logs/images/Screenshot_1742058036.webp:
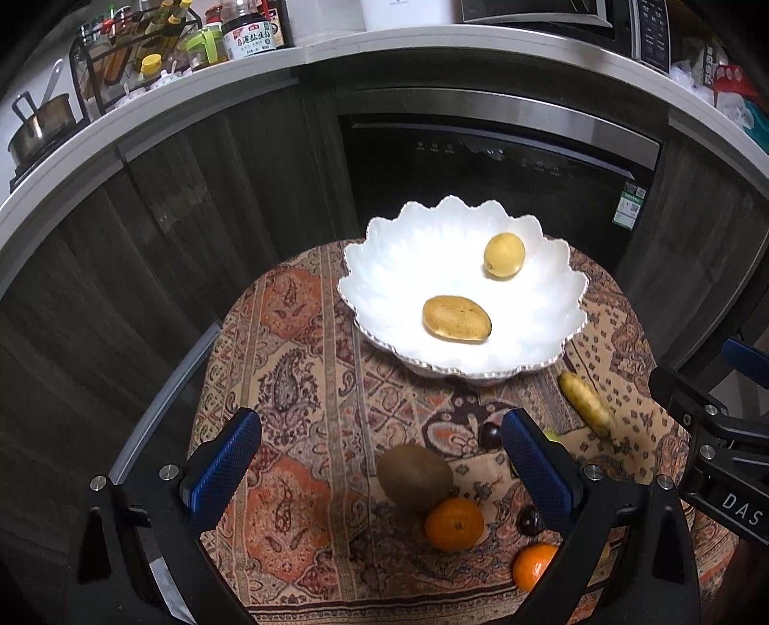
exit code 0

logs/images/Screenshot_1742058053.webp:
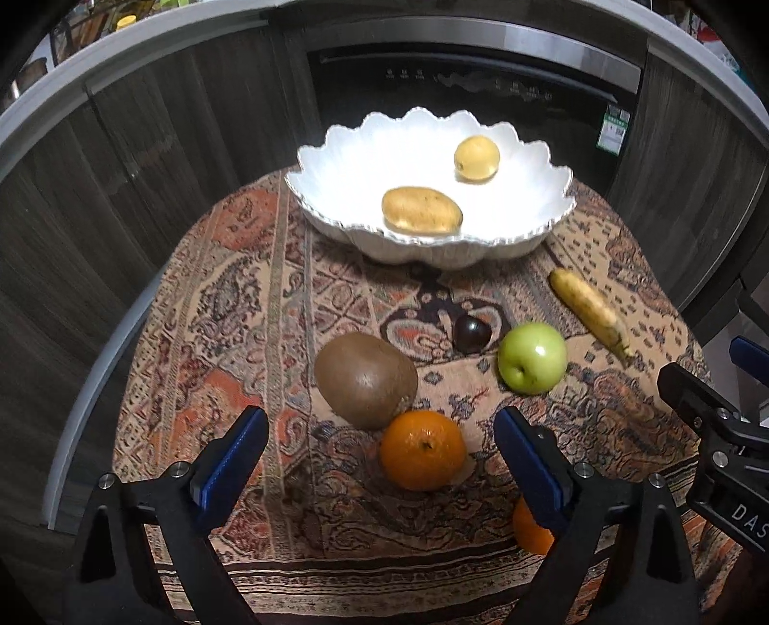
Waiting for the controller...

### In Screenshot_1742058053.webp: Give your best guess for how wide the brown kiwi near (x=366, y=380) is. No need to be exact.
Roughly 50 millimeters.

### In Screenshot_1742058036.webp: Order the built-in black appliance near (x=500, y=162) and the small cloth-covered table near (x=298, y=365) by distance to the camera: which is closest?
The small cloth-covered table sits closer.

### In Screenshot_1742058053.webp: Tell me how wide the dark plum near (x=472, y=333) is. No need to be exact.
Probably around 28 millimeters.

